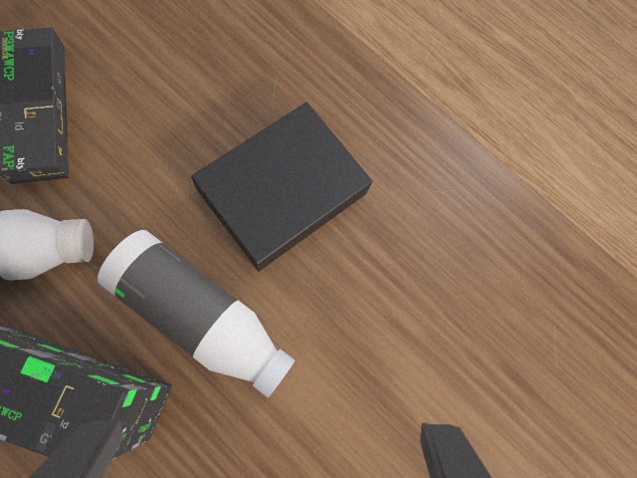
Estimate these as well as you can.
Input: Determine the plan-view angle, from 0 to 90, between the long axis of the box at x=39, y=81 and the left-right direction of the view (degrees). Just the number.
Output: 81
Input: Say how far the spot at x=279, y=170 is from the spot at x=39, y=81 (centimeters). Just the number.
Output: 19.5
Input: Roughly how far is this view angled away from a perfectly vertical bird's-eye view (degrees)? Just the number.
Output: 16
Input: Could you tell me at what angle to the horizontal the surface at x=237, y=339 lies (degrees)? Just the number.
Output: 23
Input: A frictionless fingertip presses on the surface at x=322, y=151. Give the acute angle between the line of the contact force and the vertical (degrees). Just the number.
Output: 0
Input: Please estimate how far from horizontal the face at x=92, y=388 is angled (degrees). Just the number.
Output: 0
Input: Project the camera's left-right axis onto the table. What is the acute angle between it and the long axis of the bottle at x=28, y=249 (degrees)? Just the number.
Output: 5
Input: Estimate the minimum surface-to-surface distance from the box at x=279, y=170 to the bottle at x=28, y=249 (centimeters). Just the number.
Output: 7.8
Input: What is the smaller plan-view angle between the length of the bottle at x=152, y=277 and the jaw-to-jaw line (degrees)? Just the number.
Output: 36
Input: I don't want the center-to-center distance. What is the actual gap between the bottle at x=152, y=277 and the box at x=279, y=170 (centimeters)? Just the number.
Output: 2.7
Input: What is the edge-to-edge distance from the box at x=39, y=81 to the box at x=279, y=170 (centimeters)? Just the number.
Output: 9.7
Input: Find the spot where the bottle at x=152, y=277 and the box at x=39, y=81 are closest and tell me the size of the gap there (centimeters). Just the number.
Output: 8.4
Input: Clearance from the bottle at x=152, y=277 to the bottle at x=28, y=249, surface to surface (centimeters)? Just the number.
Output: 1.9
